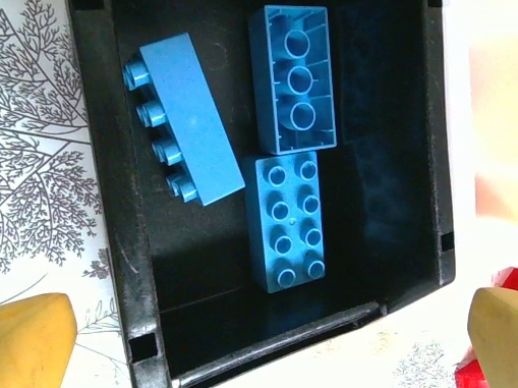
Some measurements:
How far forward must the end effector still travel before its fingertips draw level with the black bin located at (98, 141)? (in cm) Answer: Roughly 1.9 centimetres.
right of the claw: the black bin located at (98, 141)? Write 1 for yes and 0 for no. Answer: 0
